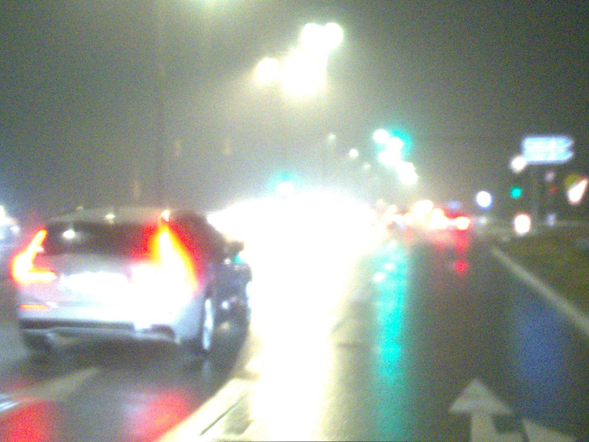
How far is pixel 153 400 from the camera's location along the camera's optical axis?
10.9m

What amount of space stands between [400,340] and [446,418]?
5.21m

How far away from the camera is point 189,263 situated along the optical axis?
37.7ft

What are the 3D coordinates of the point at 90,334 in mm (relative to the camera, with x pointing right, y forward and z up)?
(-1778, 10995, -984)

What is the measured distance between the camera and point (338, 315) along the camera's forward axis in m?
17.3

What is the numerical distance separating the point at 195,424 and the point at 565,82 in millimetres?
61268

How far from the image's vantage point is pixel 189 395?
10.2 meters

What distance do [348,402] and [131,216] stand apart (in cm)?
316

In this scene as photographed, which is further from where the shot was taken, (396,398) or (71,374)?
(71,374)

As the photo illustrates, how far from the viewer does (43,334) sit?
11070 mm

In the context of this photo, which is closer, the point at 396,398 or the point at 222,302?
the point at 396,398

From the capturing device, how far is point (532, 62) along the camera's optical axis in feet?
222

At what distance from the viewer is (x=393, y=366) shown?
1224cm

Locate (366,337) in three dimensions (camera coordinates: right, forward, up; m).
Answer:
(0.86, 15.04, -1.37)

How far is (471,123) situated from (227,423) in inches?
2400

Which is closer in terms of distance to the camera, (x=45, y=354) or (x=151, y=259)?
(x=151, y=259)

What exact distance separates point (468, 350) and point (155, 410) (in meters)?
5.60

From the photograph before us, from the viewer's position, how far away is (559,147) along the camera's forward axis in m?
68.0

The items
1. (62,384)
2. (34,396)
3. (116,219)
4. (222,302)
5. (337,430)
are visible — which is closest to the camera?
(337,430)

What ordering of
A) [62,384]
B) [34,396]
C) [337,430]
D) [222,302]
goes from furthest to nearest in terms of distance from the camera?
[222,302] → [62,384] → [34,396] → [337,430]

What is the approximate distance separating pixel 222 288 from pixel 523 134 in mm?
57467

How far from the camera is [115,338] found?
36.2 feet

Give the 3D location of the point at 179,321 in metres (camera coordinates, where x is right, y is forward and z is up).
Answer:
(-1.02, 11.21, -0.88)
